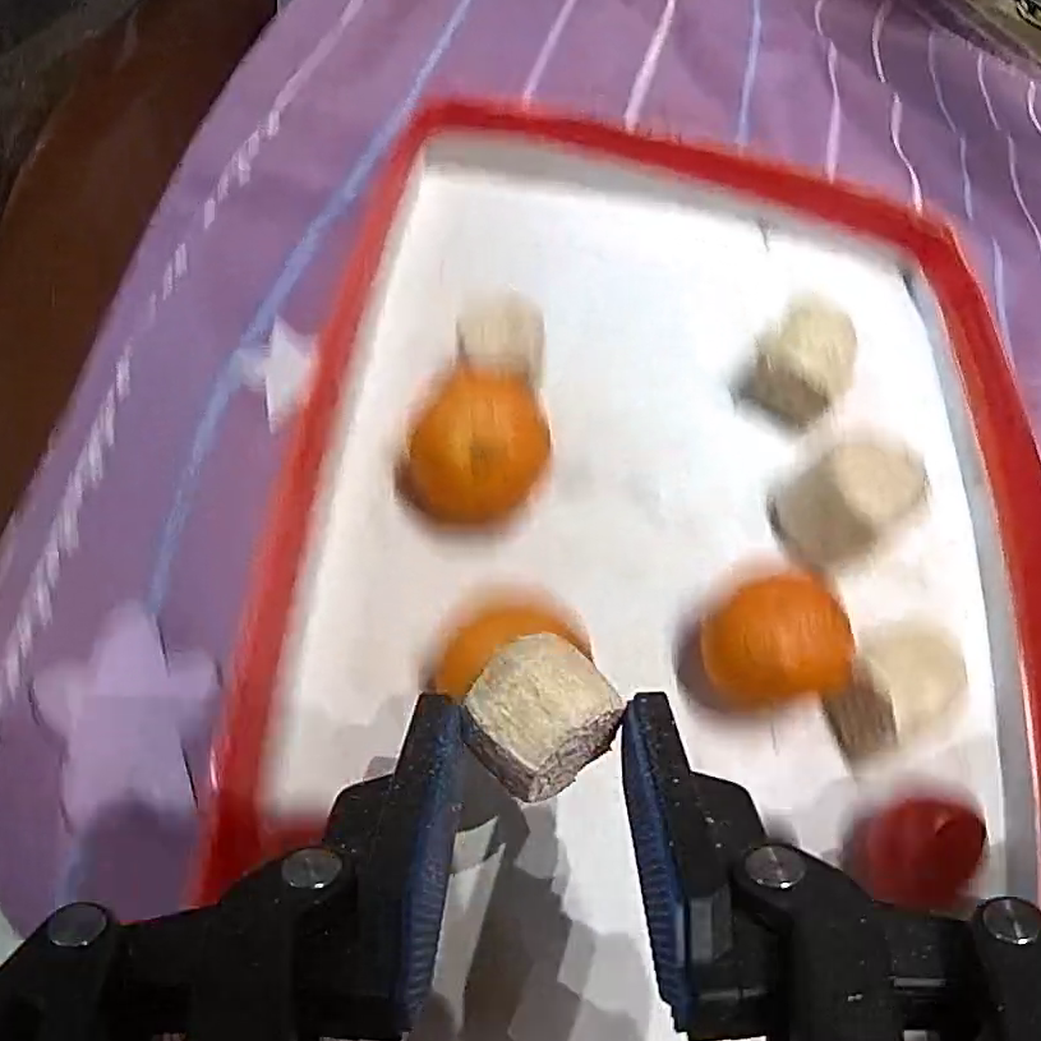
Starting above the red fruit at (919, 841), does the gripper need to move left in the image to reach the beige block at (543, 714)?
(A) yes (B) no

A

If things can only be pushed rightward in the camera's view, which of the beige block at (543, 714) or the red fruit at (919, 841) should be pushed to widen the gap between them?
(A) the beige block (B) the red fruit

B

